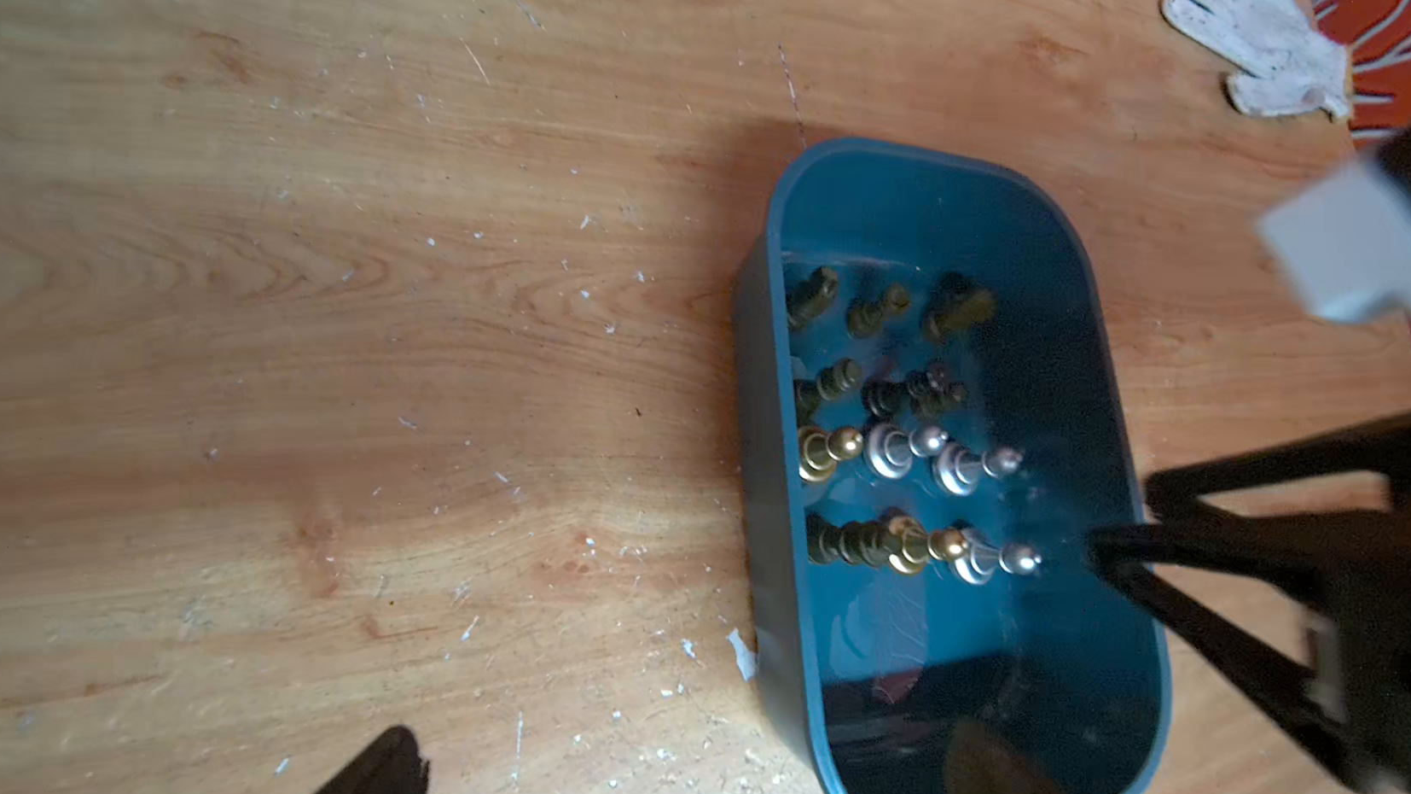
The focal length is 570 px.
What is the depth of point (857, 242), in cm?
28.7
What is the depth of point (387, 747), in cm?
8.5
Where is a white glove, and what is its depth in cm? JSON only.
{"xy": [1230, 4], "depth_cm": 46.0}
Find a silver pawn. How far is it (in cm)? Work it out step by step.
Position in the image: (963, 467)
Edges: (932, 466), (1013, 473)
Apparent size = sqrt((1013 - 932)**2 + (473 - 466)**2) = 81 px
Physical size ~ 4.0 cm
Depth = focal length * physical size / apparent size = 570 * 4.0 / 81 = 28.1 cm
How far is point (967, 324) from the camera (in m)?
0.285
